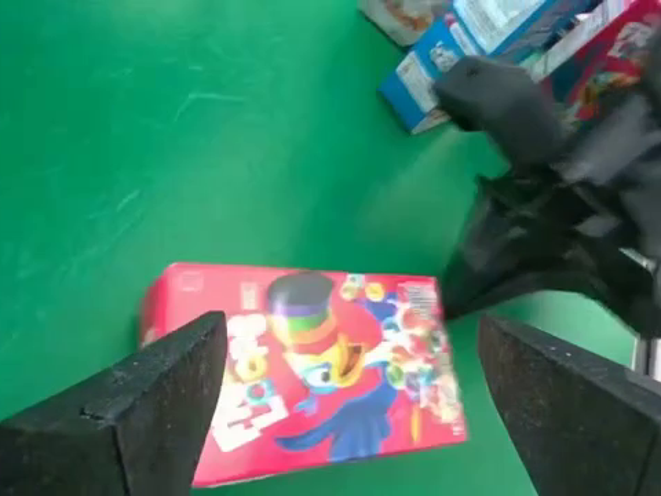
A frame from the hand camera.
- Give the 3D distance separating point <142, 207> and point <512, 37>. In cm, please.
- Approximately 20.8 cm
- depth from camera for point <282, 110>
In cm, please.
- Approximately 26.6 cm
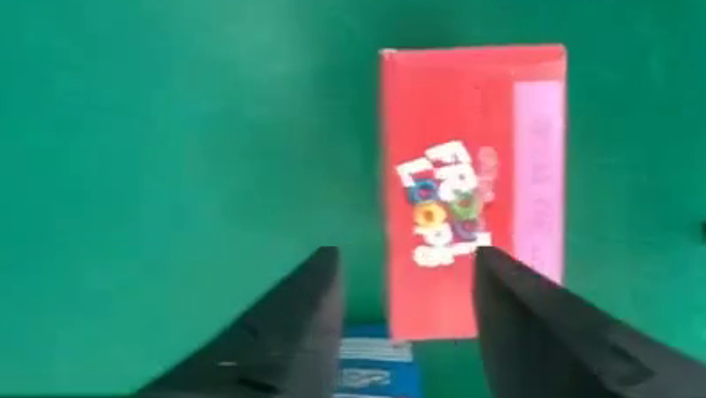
- Give the 3D distance separating point <75, 59> and point <182, 136>. In cm, please.
- Approximately 5.6 cm
- depth from camera for point <182, 136>
In cm, please.
- Approximately 25.7 cm
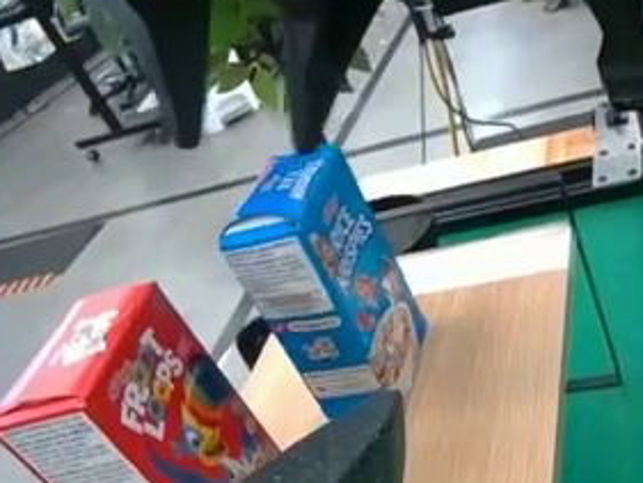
- Give the 3D distance separating point <582, 92> and point <339, 170>. In cm, please.
- Approximately 256.2 cm
- depth from camera for point <241, 426>
In cm, please.
- Approximately 35.7 cm
